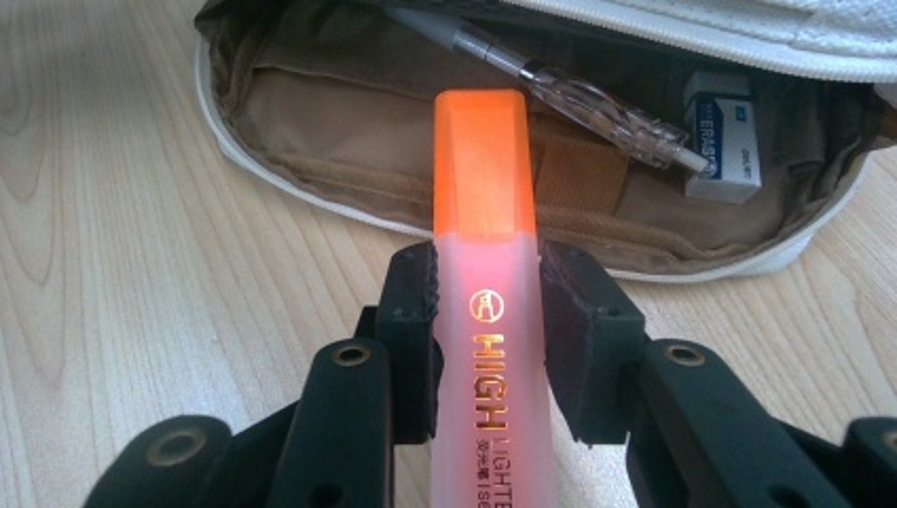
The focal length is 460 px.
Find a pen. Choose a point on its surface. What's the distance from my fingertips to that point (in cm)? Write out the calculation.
Where the fingertips would meet: pixel (484, 280), depth ≈ 11.2 cm
Pen: pixel (648, 138), depth ≈ 13.1 cm
Forward = object depth − fingertip depth = 13.1 − 11.2 = 1.9 cm
Right of the fingertips ≈ 4.9 cm
Down from the fingertips ≈ -3.9 cm
Distance = √(forward² + right² + down²) = √(1.9² + 4.9² + (-3.9)²) = 6.5 cm
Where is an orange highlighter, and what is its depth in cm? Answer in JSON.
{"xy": [493, 451], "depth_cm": 8.1}
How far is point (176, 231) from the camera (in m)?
0.17
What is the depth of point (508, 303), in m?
0.09
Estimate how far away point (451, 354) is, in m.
0.09
